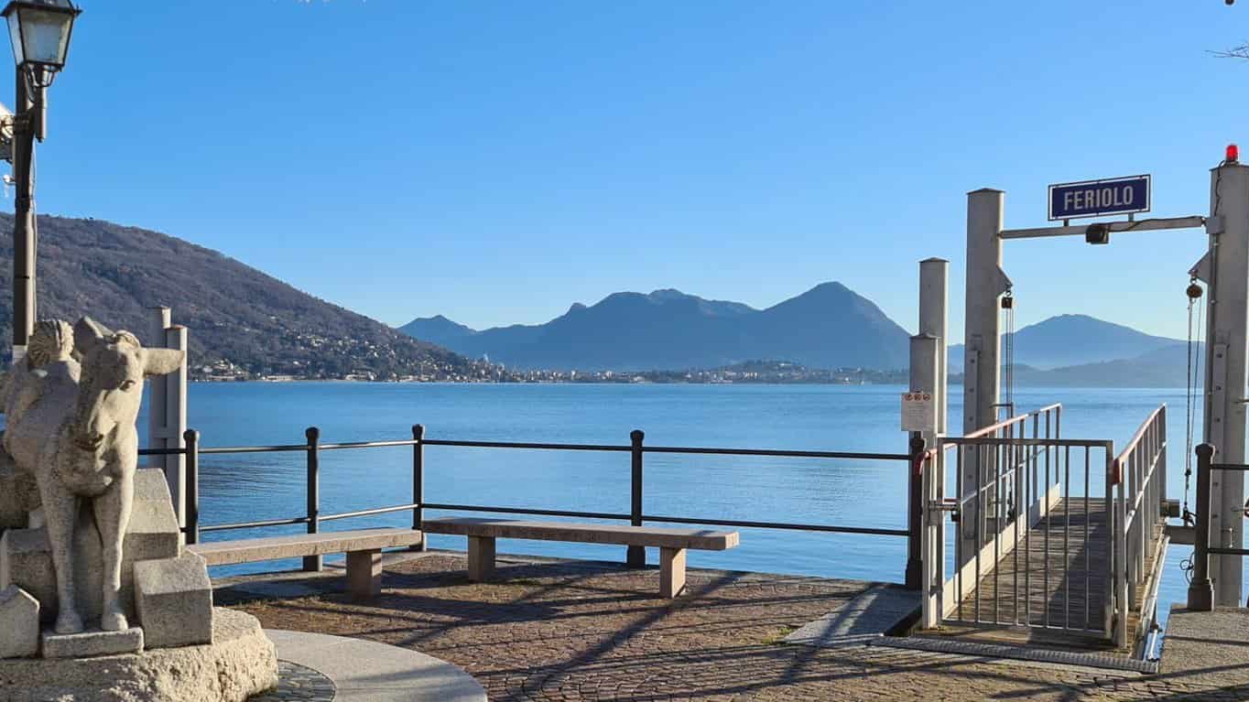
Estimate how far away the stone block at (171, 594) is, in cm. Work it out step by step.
Edge pixels: (182, 553), (181, 647)
Real size: about 31.5 cm
Size in the image = sqrt((182 - 181)^2 + (647 - 553)^2) = 94 px
Focal length: about 1200 px
Distance = focal length * real size / size in the image = 1200 * 31.5 / 94 = 402.1 cm
